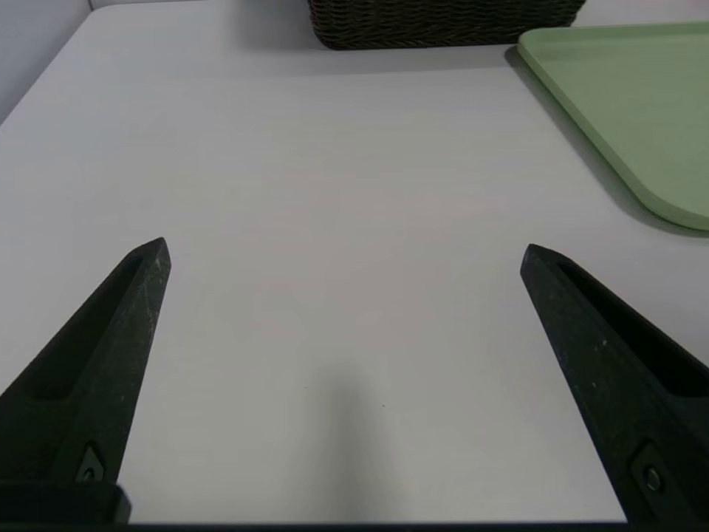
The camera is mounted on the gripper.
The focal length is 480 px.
(1) Find out if the point at (604, 360) is farther than 5.4 centimeters from the camera
Solution: Yes
(2) Find out if the point at (179, 175) is farther than 50 centimeters from the camera
Solution: No
(3) Find out if the point at (32, 412) is farther than 14 centimeters from the camera
Solution: No
(4) Find out if the point at (234, 439) is farther than 27 centimeters from the camera
Solution: No
(5) Find out if the point at (51, 53) is farther than 20 centimeters from the camera
Solution: Yes
(6) Find out if the point at (314, 213) is farther than 20 centimeters from the camera
Solution: Yes
(7) The point at (179, 175) to the point at (604, 360), how far?
Solution: 27.4 centimeters
(8) If I'm looking through this camera, how far away is the point at (272, 204)?
Solution: 28.4 centimeters
